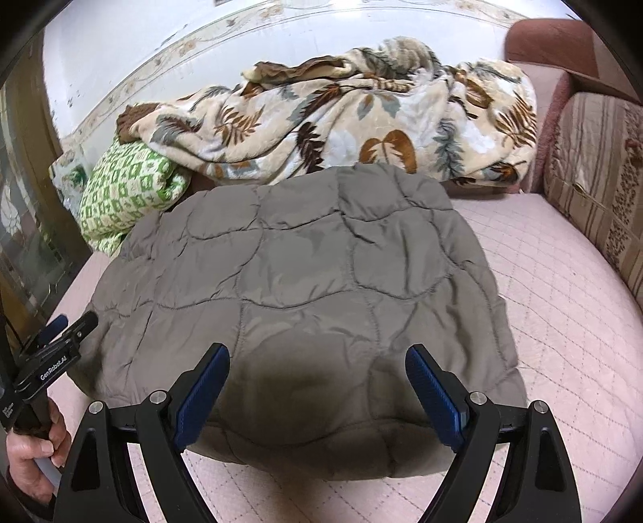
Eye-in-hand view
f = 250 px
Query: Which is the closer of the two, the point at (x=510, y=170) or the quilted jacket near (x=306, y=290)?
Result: The quilted jacket near (x=306, y=290).
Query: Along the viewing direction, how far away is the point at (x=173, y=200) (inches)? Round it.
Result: Its depth is about 18 inches.
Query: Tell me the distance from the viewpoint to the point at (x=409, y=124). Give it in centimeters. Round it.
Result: Approximately 37 centimeters.
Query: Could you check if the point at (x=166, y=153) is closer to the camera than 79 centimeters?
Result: Yes
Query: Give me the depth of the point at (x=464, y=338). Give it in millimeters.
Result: I'd estimate 140 millimeters.
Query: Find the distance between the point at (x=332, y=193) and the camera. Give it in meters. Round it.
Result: Around 0.25 meters.
